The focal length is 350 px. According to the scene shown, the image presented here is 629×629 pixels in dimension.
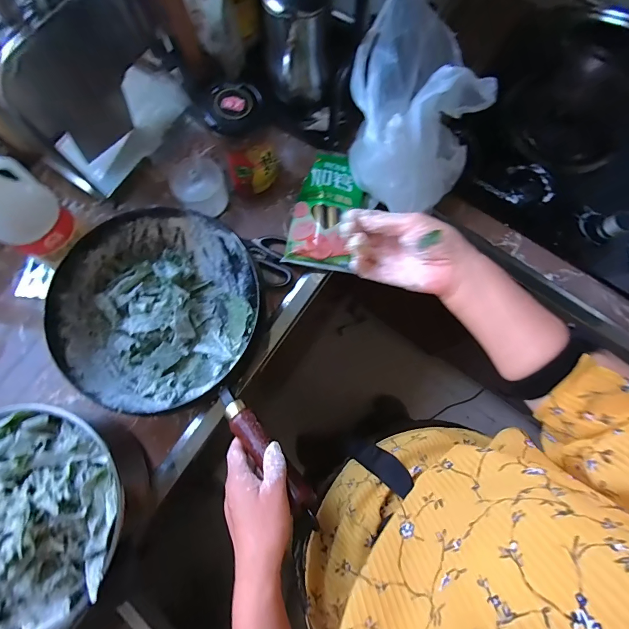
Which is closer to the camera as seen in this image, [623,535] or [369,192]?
[623,535]

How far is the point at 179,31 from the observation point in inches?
19.36

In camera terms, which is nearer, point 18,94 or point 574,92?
point 18,94

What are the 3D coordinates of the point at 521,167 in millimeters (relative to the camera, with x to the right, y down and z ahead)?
(351, -249, 590)

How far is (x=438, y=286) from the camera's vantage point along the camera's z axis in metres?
0.334

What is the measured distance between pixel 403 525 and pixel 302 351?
3.404 feet

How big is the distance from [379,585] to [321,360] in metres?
1.074

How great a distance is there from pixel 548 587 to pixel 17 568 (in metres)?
0.486

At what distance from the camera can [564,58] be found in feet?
1.720

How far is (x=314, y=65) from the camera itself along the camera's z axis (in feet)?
1.822

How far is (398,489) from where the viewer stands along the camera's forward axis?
1.196ft

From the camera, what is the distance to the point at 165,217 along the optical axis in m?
0.508

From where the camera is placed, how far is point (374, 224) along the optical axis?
1.159 feet

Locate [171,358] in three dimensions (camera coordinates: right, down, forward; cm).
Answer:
(-20.3, 6.2, 50.8)

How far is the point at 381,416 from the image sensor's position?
46.32 inches

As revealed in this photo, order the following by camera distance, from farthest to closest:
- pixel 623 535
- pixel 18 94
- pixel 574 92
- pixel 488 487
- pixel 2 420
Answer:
pixel 574 92 > pixel 18 94 > pixel 2 420 > pixel 488 487 > pixel 623 535

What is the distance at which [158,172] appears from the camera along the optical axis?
0.605m

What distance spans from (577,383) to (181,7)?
64.1 centimetres

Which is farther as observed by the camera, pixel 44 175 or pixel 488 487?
pixel 44 175

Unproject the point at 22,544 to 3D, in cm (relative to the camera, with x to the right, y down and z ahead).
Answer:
(-29.0, 22.9, 36.1)

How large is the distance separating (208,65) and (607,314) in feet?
2.397

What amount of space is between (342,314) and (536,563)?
1161 millimetres

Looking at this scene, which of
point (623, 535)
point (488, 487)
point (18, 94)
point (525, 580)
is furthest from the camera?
point (18, 94)
